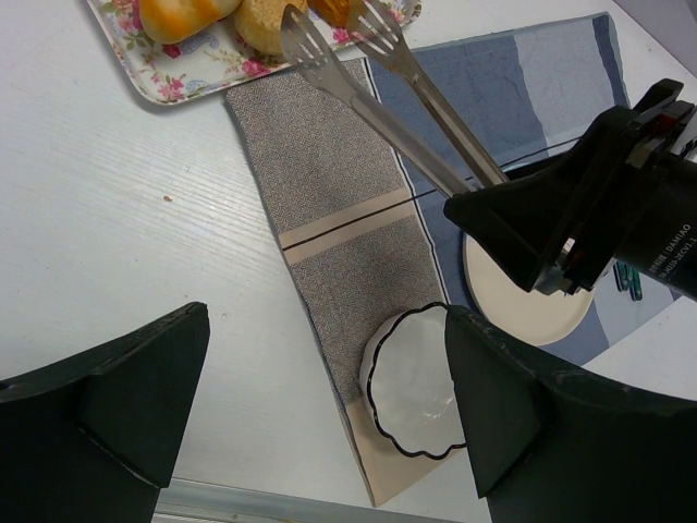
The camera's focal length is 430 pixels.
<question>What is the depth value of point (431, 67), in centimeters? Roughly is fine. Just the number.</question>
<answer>45</answer>
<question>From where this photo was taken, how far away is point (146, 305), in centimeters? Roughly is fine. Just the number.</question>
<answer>33</answer>
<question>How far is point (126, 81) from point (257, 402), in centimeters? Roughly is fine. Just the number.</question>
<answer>28</answer>
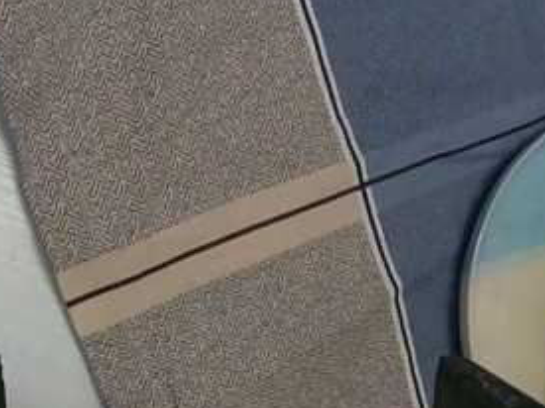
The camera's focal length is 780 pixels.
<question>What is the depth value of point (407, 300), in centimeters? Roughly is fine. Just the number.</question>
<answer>38</answer>
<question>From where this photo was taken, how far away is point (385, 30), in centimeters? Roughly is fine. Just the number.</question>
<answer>38</answer>
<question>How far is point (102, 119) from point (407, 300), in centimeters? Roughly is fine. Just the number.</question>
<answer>17</answer>
